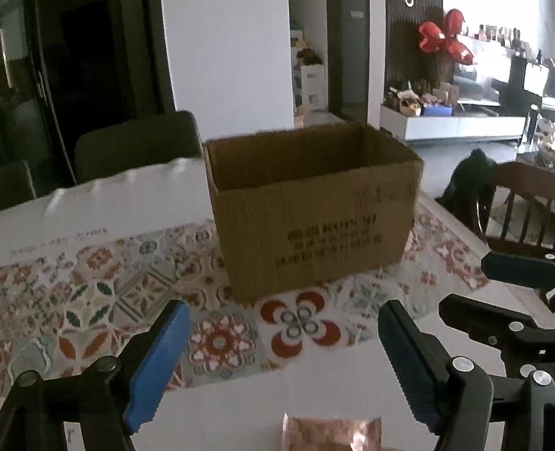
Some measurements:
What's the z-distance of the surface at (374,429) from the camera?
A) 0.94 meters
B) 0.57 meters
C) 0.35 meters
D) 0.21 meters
D
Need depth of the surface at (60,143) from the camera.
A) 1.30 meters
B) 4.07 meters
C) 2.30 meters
A
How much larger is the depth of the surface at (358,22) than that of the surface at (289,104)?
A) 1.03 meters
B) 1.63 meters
A
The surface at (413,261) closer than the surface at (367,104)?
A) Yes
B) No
A
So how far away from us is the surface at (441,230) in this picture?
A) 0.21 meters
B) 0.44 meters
B
